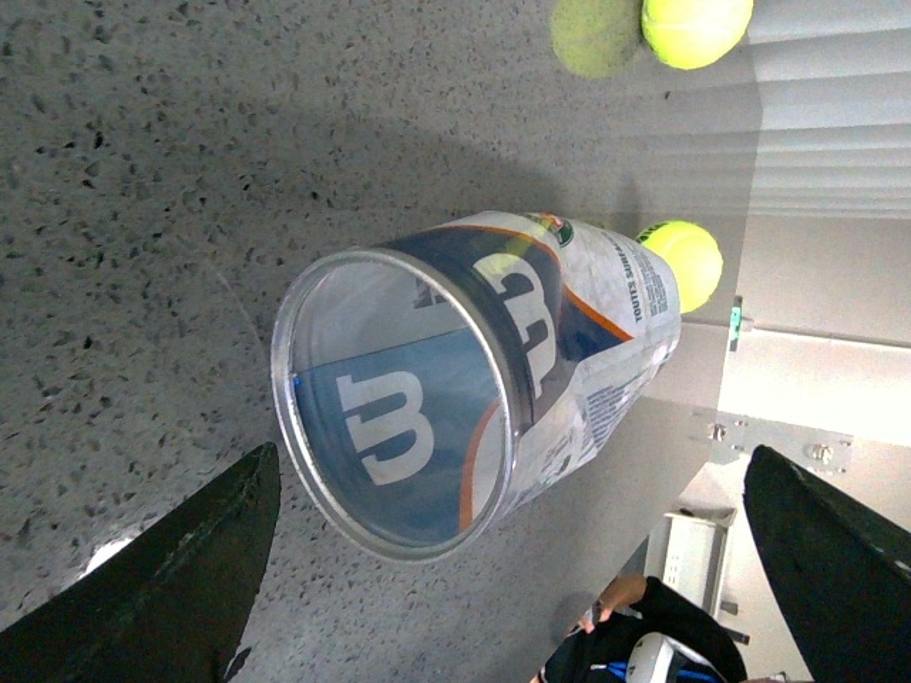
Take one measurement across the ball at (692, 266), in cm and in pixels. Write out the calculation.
True span ≈ 6.0 cm
Endpoints: (665, 222), (710, 294)
Apparent span = √((710 − 665)² + (294 − 222)²) = 85 px
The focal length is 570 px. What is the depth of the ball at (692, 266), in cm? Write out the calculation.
Distance from the camera = focal length × true span / apparent span = 570 × 6.0 / 85 = 40.2 cm
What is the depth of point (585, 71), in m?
0.315
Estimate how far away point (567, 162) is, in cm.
31.0
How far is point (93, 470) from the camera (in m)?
0.116
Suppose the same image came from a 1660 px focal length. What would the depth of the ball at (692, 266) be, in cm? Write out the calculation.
Distance from the camera = focal length × true span / apparent span = 1660 × 6.0 / 85 = 117.2 cm
